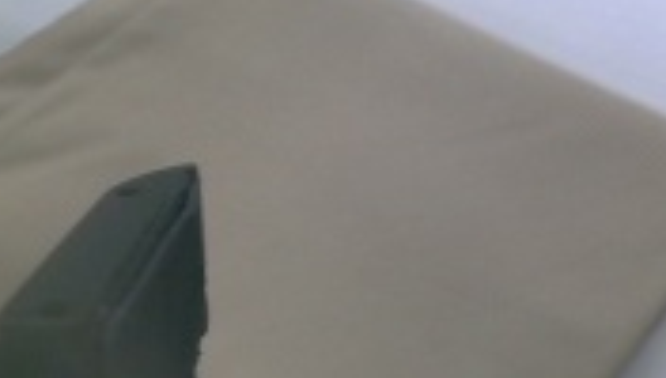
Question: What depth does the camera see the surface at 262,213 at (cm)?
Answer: 18.9 centimeters

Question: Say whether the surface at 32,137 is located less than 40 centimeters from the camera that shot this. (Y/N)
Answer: Y

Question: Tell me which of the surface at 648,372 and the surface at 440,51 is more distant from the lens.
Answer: the surface at 440,51

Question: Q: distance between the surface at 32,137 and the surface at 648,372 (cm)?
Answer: 16.1 centimeters

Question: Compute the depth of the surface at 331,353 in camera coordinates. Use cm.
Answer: 16.5 centimeters

